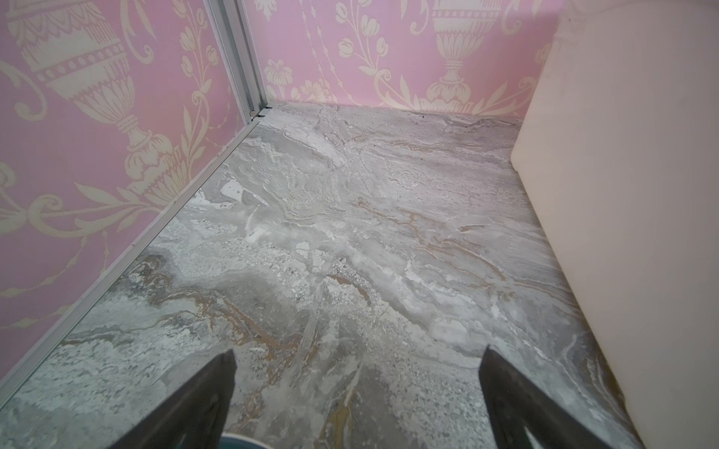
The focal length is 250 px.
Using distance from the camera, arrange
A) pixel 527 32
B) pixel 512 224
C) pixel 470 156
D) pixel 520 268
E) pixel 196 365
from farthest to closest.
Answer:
pixel 527 32, pixel 470 156, pixel 512 224, pixel 520 268, pixel 196 365

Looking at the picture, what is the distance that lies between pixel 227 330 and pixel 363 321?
91 millimetres

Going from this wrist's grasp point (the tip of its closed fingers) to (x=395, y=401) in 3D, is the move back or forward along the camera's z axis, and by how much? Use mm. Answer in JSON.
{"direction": "forward", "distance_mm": 47}

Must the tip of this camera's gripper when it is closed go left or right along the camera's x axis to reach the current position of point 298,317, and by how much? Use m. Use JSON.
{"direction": "left", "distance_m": 0.039}

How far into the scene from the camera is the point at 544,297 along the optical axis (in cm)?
17.6

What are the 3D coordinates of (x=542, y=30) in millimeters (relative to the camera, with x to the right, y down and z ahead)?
(235, -224, 317)

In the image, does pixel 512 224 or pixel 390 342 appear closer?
pixel 390 342

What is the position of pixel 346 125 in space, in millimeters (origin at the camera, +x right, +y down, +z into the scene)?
(-14, -123, 350)

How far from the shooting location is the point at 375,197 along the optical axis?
0.25 meters

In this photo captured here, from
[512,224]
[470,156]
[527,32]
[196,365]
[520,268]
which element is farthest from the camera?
[527,32]

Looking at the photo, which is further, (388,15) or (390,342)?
(388,15)

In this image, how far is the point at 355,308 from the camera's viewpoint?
0.18 metres

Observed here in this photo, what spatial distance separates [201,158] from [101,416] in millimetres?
301

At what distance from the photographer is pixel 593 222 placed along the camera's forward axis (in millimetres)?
157

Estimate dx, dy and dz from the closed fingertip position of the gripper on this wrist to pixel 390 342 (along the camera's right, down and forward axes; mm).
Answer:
(22, 22, 67)

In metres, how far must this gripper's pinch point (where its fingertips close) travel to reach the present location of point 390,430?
0.07

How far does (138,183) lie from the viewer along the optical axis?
279 mm

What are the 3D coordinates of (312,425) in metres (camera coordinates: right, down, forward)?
(-0.023, 0.102, 0.134)

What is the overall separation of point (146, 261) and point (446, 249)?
0.25 meters

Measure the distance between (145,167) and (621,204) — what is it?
0.41m

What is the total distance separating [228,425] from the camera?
0.442 ft

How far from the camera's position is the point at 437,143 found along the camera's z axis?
31.6 cm

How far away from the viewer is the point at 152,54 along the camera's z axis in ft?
0.91

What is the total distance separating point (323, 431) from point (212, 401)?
0.250ft

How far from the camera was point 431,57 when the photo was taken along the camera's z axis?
14.15 inches

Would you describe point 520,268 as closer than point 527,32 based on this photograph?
Yes

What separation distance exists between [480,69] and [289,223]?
1.107 feet
